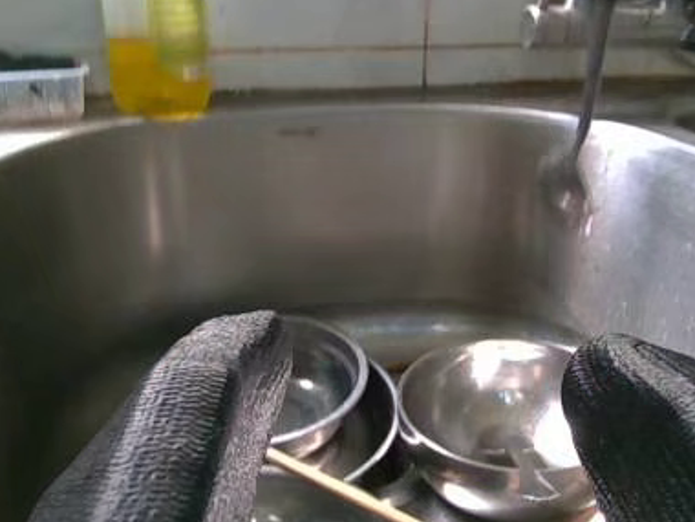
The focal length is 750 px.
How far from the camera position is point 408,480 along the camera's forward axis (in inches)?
18.39

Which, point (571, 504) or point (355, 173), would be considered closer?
point (571, 504)

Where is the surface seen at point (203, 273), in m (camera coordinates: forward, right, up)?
(0.583, -0.112, -0.011)

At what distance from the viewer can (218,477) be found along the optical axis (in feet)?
0.218

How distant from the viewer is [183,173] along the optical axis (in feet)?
1.825

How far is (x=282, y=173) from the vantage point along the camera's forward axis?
58.5 centimetres

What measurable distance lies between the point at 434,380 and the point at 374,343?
116 millimetres

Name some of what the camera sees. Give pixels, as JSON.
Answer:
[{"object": "thin metal utensil", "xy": [591, 87]}]

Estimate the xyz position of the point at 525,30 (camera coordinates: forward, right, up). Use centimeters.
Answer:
(55.1, 13.3, 17.2)

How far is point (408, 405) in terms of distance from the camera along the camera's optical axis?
474 mm

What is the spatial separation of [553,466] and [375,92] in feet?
1.092

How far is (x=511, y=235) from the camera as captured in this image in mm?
611

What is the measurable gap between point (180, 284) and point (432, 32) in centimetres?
30.3

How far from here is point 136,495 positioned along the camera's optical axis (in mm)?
61

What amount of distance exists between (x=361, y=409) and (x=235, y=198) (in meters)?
0.192

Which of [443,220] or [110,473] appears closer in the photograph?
[110,473]

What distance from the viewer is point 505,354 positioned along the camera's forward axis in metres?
0.513

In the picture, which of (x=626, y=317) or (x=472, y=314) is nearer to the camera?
(x=626, y=317)
